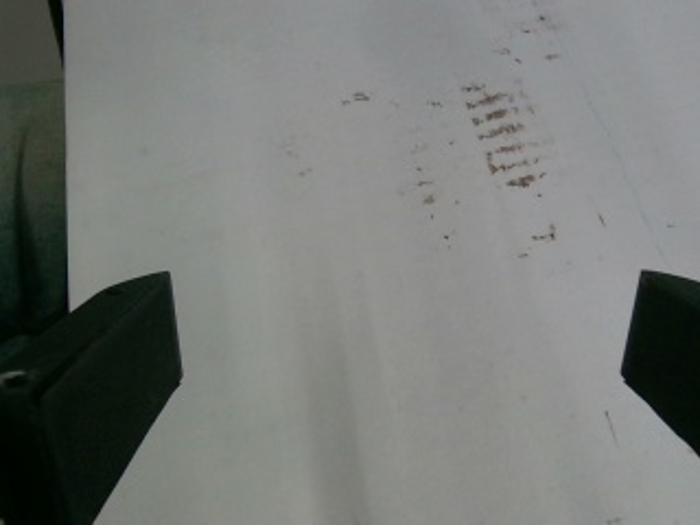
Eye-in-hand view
Input: How much distance separates the camera from the spot at pixel column 480, row 300? Roughly is fine.
Output: about 237 mm
Input: Range to the spot at pixel column 607, row 162? Roughly is fine.
Output: about 269 mm
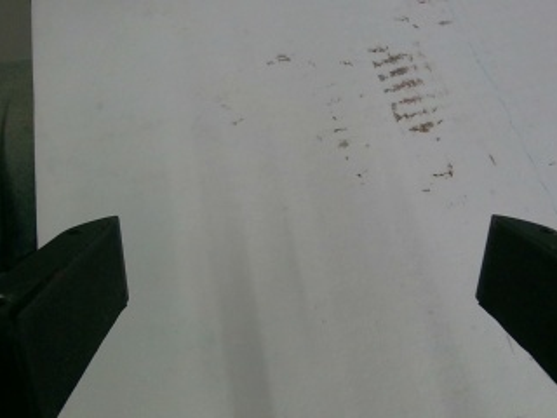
Input: How much distance separates the camera from the spot at pixel column 496, row 91? Roughly is fine.
Output: about 261 mm
Input: Range to the spot at pixel column 70, row 195? Roughly is fine.
Output: about 212 mm
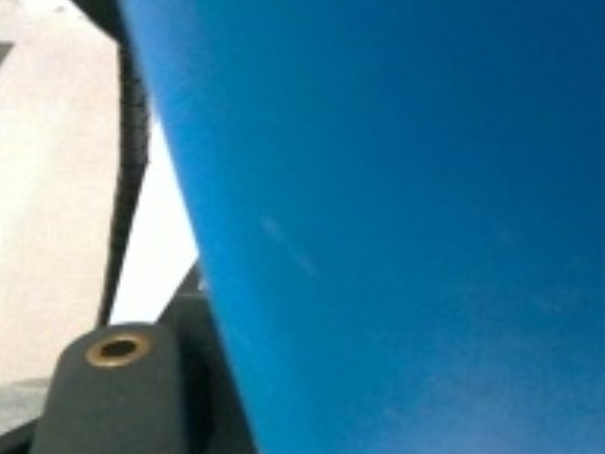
Input: How much distance separates the camera from the spot at pixel column 200, row 342? Roughly is fine.
Output: about 89 mm
Input: Range to the spot at pixel column 426, row 351? Roughly is fine.
Output: about 53 mm
